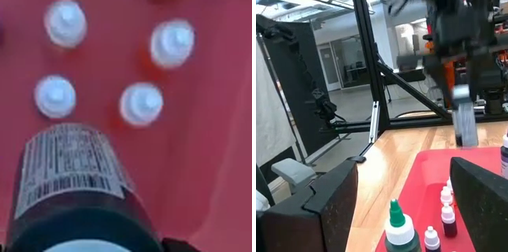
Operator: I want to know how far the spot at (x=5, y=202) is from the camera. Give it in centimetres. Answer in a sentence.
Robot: By my estimate, the spot at (x=5, y=202) is 25.7 cm from the camera.
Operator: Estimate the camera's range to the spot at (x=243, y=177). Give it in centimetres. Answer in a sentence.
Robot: The spot at (x=243, y=177) has a depth from the camera of 27.8 cm.
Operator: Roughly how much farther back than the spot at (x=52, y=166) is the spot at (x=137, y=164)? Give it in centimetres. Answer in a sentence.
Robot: Relative to the camera, the spot at (x=137, y=164) is deeper than the spot at (x=52, y=166) by 15.1 cm.
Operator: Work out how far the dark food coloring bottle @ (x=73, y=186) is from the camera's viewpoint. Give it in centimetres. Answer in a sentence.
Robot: Looking through the camera, the dark food coloring bottle @ (x=73, y=186) is about 10.6 cm away.
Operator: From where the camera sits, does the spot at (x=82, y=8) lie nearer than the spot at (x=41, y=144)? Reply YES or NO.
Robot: NO
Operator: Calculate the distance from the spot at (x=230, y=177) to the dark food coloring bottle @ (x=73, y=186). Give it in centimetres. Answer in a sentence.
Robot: As the crow flies, the spot at (x=230, y=177) to the dark food coloring bottle @ (x=73, y=186) is 18.3 cm.
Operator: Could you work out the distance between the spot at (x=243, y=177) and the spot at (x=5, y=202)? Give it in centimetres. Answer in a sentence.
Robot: Measured in 3D, the distance from the spot at (x=243, y=177) to the spot at (x=5, y=202) is 12.4 cm.
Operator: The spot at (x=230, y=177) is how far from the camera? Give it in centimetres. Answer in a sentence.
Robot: The spot at (x=230, y=177) lies at roughly 27.7 cm from the camera.
